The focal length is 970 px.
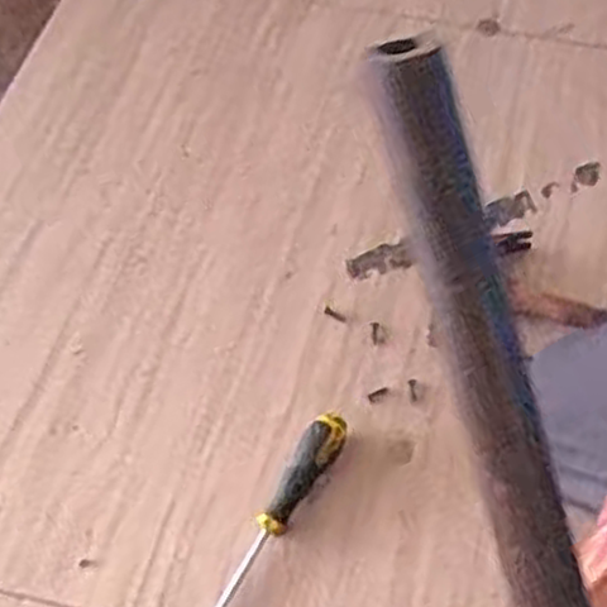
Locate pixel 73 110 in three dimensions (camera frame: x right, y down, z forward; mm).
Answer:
(-204, -174, 907)

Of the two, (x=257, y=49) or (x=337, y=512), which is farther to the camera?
(x=257, y=49)

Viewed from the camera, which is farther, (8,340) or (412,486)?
(8,340)

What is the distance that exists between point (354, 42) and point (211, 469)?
0.43m

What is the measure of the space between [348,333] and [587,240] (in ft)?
0.69

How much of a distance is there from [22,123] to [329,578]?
0.50 m

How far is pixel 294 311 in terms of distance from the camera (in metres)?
0.78

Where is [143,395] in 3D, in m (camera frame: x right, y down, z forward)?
(-0.117, 0.068, 0.744)

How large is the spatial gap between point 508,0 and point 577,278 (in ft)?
1.05

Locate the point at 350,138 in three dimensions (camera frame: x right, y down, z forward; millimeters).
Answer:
(42, -145, 850)

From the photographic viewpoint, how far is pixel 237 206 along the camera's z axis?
2.730ft

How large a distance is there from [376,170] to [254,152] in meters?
0.11

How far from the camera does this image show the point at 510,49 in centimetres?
88.0

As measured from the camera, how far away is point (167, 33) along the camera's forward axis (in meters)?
0.93

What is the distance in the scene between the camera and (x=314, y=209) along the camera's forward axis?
819 mm

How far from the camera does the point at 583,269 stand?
75.5cm

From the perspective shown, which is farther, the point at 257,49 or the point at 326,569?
the point at 257,49

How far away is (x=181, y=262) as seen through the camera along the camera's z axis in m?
0.80

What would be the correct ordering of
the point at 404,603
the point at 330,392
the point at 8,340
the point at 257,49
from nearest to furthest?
the point at 404,603
the point at 330,392
the point at 8,340
the point at 257,49

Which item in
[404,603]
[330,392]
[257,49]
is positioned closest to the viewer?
[404,603]

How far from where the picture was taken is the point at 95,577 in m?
0.69

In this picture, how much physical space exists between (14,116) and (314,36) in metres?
0.28

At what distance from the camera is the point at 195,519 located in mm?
693
